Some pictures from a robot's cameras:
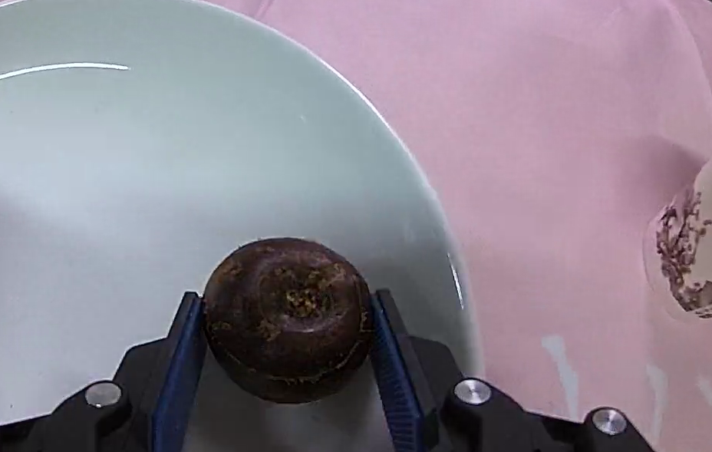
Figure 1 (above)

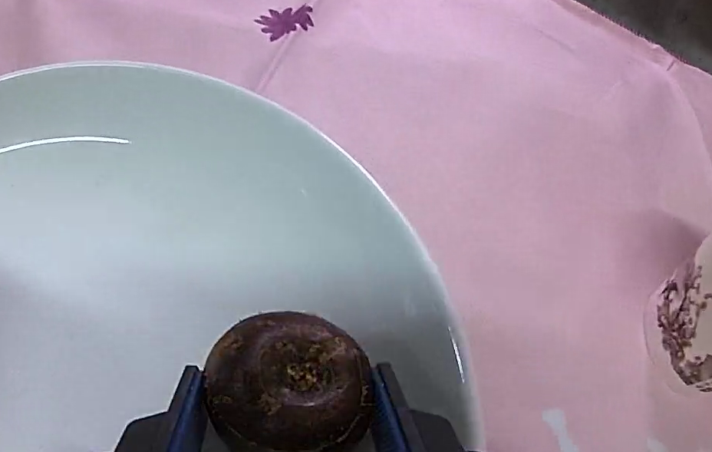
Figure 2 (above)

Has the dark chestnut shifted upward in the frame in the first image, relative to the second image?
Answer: yes
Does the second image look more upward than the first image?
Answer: yes
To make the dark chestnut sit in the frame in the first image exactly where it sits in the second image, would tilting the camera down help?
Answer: no
